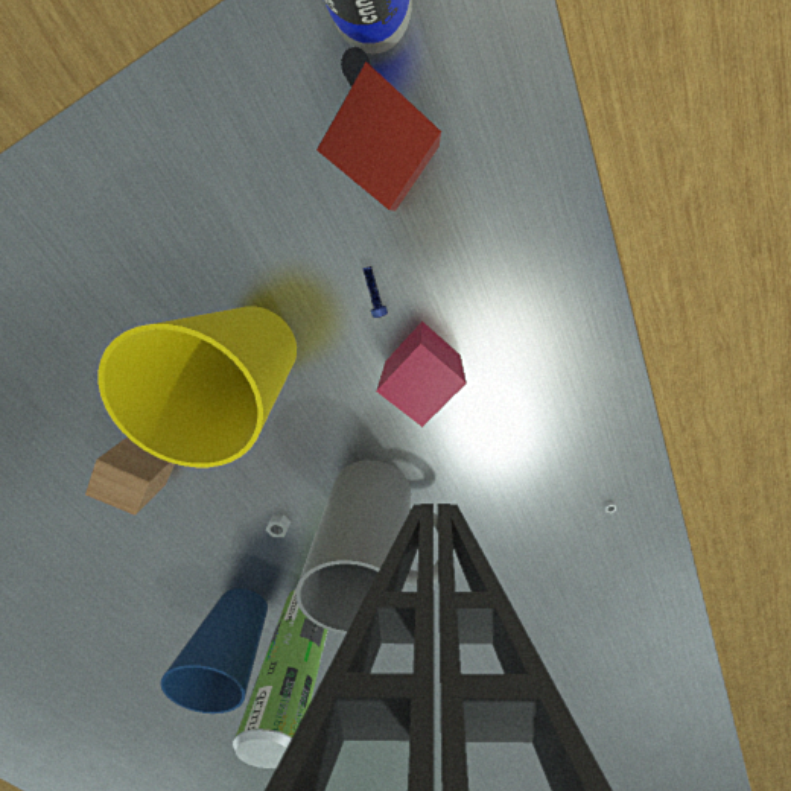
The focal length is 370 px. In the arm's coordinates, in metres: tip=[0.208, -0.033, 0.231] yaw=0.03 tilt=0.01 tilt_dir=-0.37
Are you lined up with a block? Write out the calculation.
Block: pixel (422, 374)
Spot straight below the gripper: (431, 309)
Gap right in the picture ~ -0.007 m
Gap up in the picture ~ -0.031 m
Picture right, in the arm's axes = (cos(yaw), sin(yaw)) = (cos(0.03), sin(0.03)) = (1.000, 0.030)
Picture up, in the arm's axes = (-sin(yaw), cos(yaw)) = (-0.030, 1.000)
Move = gap right * picture right + gap up * picture up = -0.007 * (1.000, 0.030) + (-0.031) * (-0.030, 1.000) = (-0.006, -0.031) m
Target = tip + move = (0.208, -0.033) + (-0.006, -0.031) = (0.202, -0.064) m
Length of the move = sqrt((-0.006)**2 + (-0.031)**2) = 0.032 m
Lined up (within 0.02 m)? 0.032 >= 0.02, so no
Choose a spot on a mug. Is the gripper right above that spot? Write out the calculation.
Mug: pixel (353, 539)
Spot straight below the gripper: (431, 309)
Gap right in the picture ~ -0.057 m
Gap up in the picture ~ -0.141 m
Picture right, in the arm's axes = (cos(yaw), sin(yaw)) = (cos(0.03), sin(0.03)) = (1.000, 0.030)
Picture up, in the arm's axes = (-sin(yaw), cos(yaw)) = (-0.030, 1.000)
Move = gap right * picture right + gap up * picture up = -0.057 * (1.000, 0.030) + (-0.141) * (-0.030, 1.000) = (-0.053, -0.143) m
Target = tip + move = (0.208, -0.033) + (-0.053, -0.143) = (0.155, -0.176) m
Length of the move = sqrt((-0.053)**2 + (-0.143)**2) = 0.153 m
Lined up (within 0.02 m)? 0.153 >= 0.02, so no
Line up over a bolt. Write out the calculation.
Bolt: pixel (374, 294)
Spot straight below the gripper: (431, 309)
Gap right in the picture ~ -0.042 m
Gap up in the picture ~ 0.014 m
Picture right, in the arm's axes = (cos(yaw), sin(yaw)) = (cos(0.03), sin(0.03)) = (1.000, 0.030)
Picture up, in the arm's axes = (-sin(yaw), cos(yaw)) = (-0.030, 1.000)
Move = gap right * picture right + gap up * picture up = -0.042 * (1.000, 0.030) + 0.014 * (-0.030, 1.000) = (-0.042, 0.013) m
Target = tip + move = (0.208, -0.033) + (-0.042, 0.013) = (0.166, -0.020) m
Length of the move = sqrt((-0.042)**2 + 0.013**2) = 0.044 m
Lined up already (within 0.02 m)? 0.044 >= 0.02, so no
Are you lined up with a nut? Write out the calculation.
Nut: pixel (280, 528)
Spot straight below the gripper: (431, 309)
Gap right in the picture ~ -0.157 m
Gap up in the picture ~ -0.221 m
Picture right, in the arm's axes = (cos(yaw), sin(yaw)) = (cos(0.03), sin(0.03)) = (1.000, 0.030)
Picture up, in the arm's axes = (-sin(yaw), cos(yaw)) = (-0.030, 1.000)
Move = gap right * picture right + gap up * picture up = -0.157 * (1.000, 0.030) + (-0.221) * (-0.030, 1.000) = (-0.150, -0.226) m
Target = tip + move = (0.208, -0.033) + (-0.150, -0.226) = (0.058, -0.259) m
Length of the move = sqrt((-0.150)**2 + (-0.226)**2) = 0.271 m
Lined up (within 0.02 m)? 0.271 >= 0.02, so no
